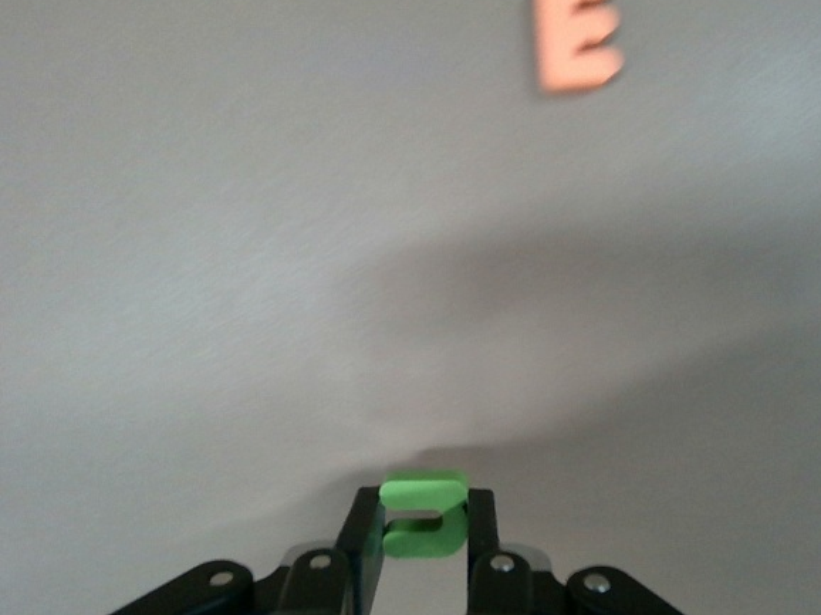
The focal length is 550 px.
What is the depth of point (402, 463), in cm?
18.0
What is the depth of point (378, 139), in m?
0.169
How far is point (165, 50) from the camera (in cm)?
16.7
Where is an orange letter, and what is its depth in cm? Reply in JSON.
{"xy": [573, 24], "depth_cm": 15.7}
